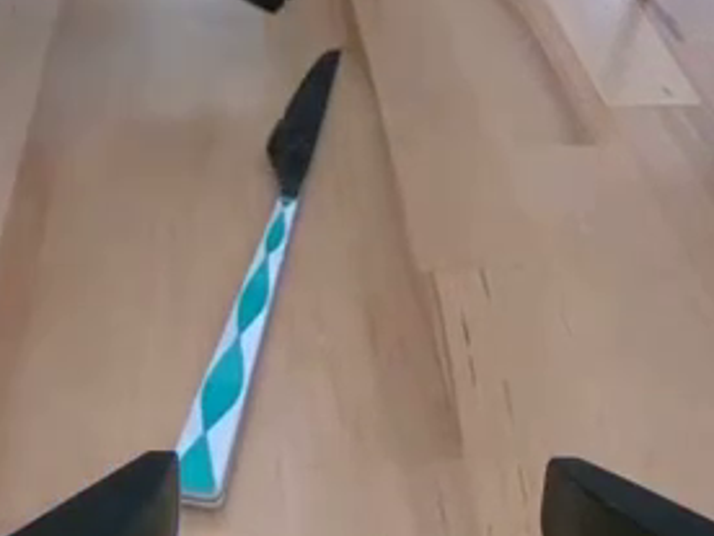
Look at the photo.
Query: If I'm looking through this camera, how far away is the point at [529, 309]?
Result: 27.2 centimeters.
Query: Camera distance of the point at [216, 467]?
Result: 21.8 centimeters.
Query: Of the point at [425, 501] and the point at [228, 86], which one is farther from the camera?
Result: The point at [228, 86].
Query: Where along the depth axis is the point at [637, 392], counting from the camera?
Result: 25.0 centimeters.
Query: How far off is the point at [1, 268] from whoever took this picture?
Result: 27.0 centimeters.
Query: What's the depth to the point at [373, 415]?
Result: 23.7 centimeters.
